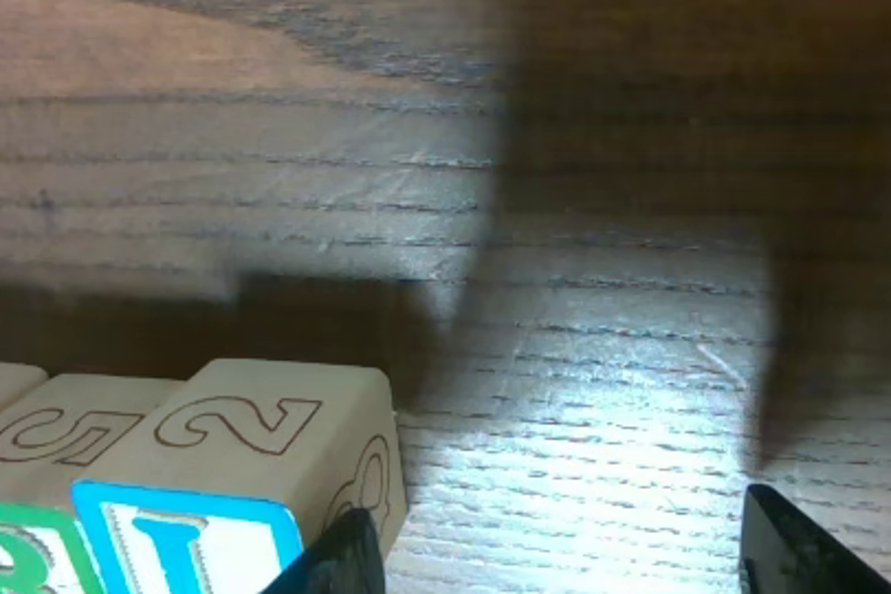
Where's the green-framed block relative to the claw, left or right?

left

